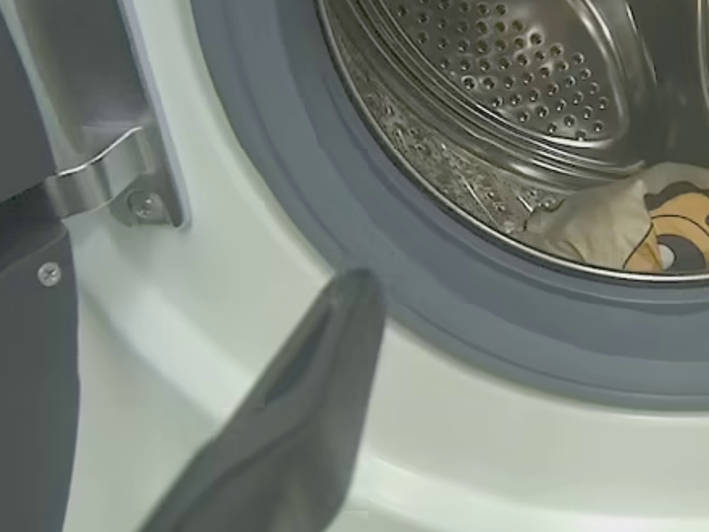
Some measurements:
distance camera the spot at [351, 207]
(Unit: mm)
Estimated at 293 mm.
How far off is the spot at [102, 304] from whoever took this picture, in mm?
I'd say 326 mm.
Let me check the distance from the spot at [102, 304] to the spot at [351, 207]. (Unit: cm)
Straight line: 10.0 cm.
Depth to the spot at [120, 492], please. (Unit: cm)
The camera is 39.0 cm from the spot at [120, 492].
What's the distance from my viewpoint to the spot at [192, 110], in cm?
The spot at [192, 110] sits about 28.3 cm away.
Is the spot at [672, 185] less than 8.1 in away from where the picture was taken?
No
